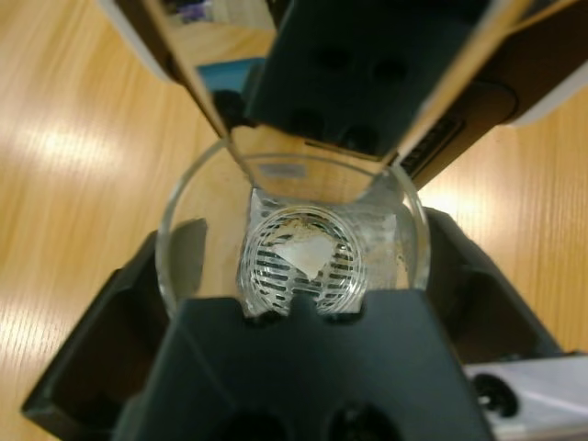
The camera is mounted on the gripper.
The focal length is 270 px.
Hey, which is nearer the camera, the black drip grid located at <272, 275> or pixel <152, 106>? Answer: black drip grid located at <272, 275>
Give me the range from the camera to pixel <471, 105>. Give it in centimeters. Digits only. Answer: 6.4
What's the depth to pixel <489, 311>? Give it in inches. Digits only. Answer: 3.0
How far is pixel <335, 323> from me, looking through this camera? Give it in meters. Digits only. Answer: 0.052
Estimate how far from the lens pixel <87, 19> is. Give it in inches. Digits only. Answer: 8.7
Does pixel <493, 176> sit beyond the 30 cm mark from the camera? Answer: No
